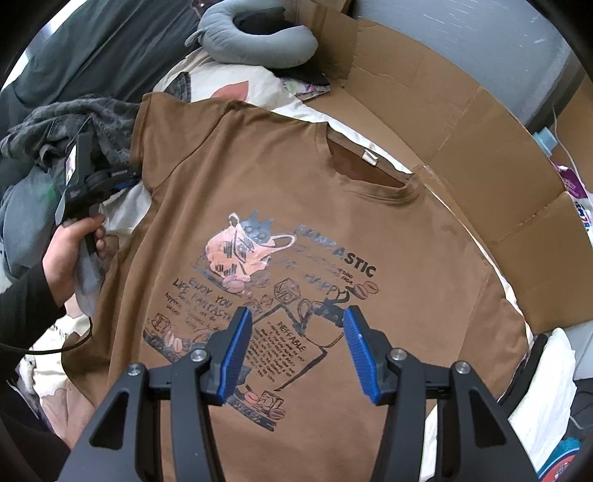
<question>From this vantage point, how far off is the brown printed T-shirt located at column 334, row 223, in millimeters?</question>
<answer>Around 301 millimeters.</answer>
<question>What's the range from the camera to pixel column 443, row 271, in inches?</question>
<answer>Around 11 inches.</answer>
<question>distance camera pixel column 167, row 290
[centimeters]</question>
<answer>Around 25 centimeters.</answer>
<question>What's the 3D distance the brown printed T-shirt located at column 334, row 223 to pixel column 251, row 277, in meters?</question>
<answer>Around 0.13 meters.</answer>
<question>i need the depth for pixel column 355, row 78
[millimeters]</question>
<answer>Around 417 millimeters.</answer>
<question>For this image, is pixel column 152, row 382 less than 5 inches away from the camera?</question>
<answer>Yes.</answer>
